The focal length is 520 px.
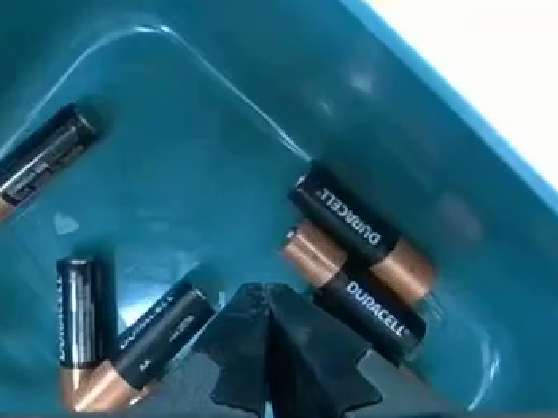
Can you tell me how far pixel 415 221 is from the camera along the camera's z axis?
0.147 metres

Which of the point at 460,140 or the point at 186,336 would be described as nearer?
the point at 460,140

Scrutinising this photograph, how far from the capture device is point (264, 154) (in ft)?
0.515

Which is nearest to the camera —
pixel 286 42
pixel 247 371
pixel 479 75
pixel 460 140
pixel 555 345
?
pixel 247 371

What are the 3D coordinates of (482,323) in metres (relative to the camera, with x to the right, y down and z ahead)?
(0.061, 0.035, 0.162)

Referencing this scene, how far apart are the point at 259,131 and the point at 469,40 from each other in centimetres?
6.7

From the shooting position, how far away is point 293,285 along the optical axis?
0.530 ft

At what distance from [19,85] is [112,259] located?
0.059m

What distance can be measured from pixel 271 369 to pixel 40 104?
109 mm

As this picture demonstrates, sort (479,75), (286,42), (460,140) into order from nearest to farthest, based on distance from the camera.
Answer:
(460,140), (286,42), (479,75)

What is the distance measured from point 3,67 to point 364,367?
122mm

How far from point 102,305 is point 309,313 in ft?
0.295

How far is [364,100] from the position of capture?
107mm

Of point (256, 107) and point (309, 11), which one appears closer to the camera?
point (309, 11)

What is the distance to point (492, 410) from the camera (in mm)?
166

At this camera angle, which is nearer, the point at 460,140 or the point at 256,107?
the point at 460,140

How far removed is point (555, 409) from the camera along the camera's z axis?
0.150m

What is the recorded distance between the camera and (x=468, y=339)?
16.5 cm

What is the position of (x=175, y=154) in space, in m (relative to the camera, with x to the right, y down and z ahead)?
(-0.032, -0.017, 0.156)

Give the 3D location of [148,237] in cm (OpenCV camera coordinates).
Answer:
(-4.1, 0.9, 15.8)

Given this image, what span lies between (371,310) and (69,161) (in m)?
0.099

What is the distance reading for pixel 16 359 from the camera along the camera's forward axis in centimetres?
15.6

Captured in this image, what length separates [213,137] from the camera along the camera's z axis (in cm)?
15.6
